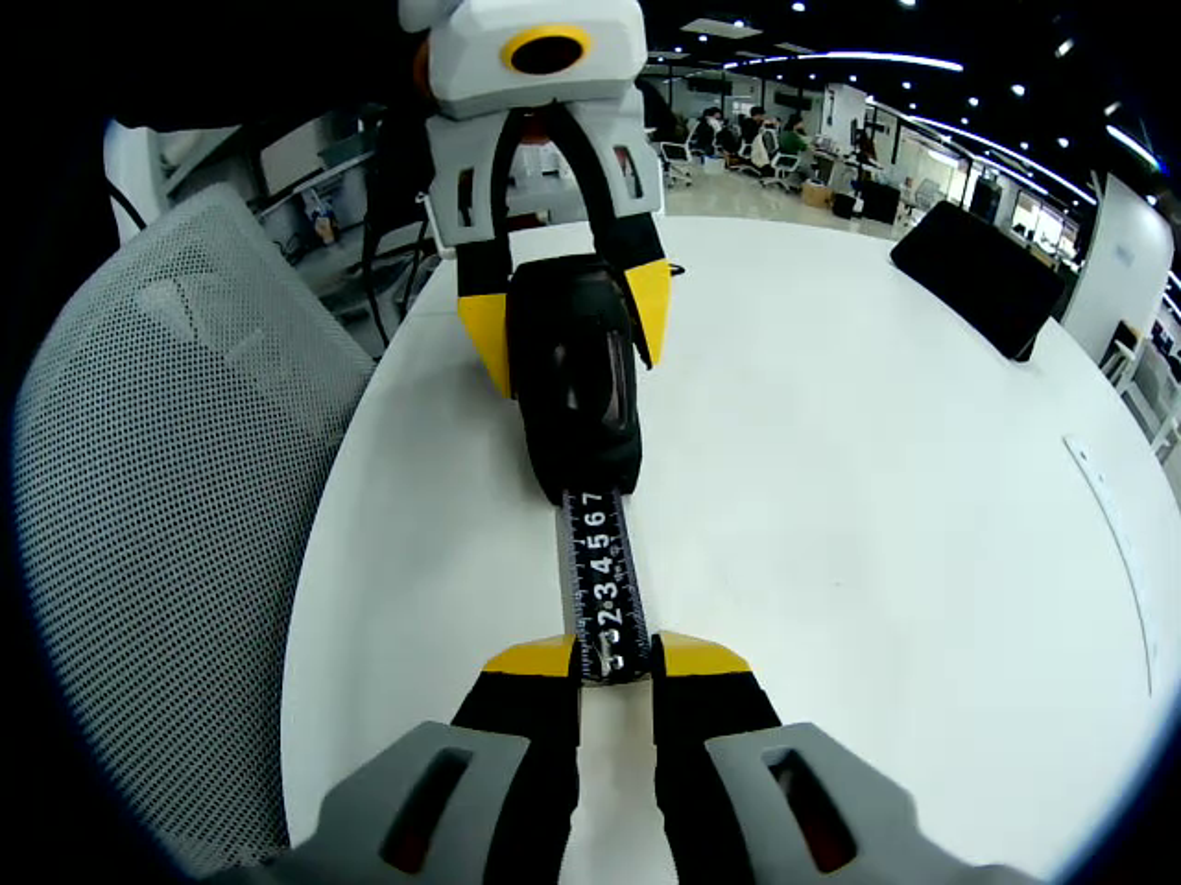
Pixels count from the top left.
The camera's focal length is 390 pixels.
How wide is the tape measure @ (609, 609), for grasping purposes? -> Approximately 2.2 centimetres.
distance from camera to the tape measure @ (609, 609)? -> Approximately 12.4 centimetres.
